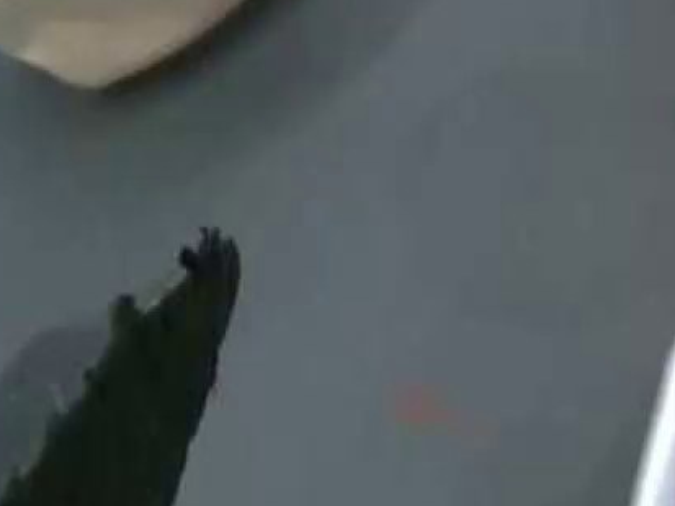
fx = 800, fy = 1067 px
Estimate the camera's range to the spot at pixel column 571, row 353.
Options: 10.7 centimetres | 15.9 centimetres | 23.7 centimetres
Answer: 23.7 centimetres
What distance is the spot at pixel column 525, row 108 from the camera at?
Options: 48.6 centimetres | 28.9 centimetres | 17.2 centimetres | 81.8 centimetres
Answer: 28.9 centimetres
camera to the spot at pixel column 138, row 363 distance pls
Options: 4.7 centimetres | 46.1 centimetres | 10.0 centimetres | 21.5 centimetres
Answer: 10.0 centimetres
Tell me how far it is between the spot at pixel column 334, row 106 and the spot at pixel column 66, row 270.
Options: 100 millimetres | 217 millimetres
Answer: 100 millimetres
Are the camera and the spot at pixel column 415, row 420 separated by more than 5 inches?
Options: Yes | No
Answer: Yes
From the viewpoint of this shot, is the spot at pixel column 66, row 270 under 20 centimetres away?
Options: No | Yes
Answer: No
